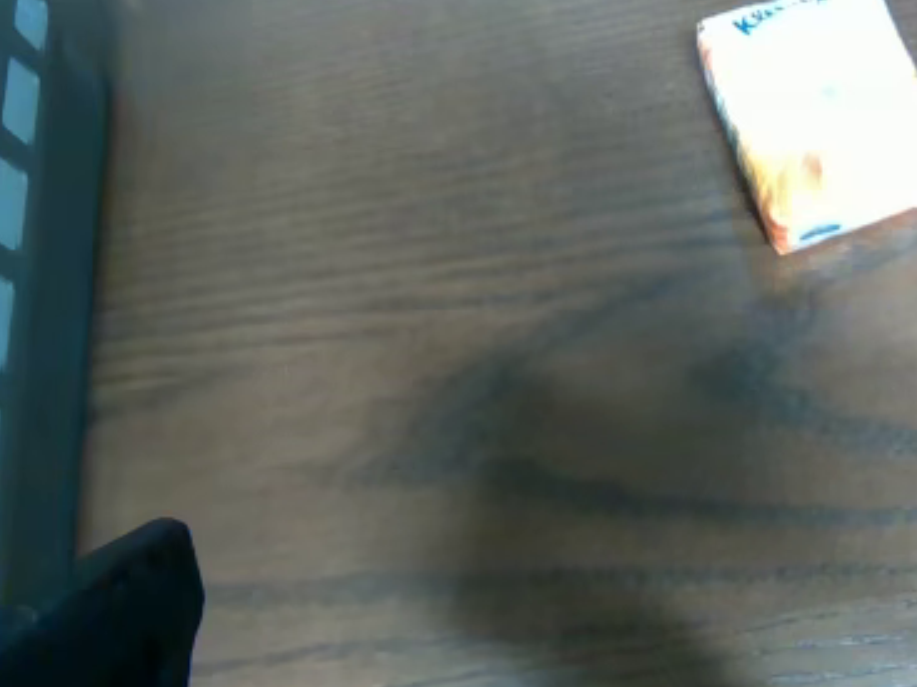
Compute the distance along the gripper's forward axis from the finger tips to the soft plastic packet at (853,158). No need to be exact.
About 15 cm

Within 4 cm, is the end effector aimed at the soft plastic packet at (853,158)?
No

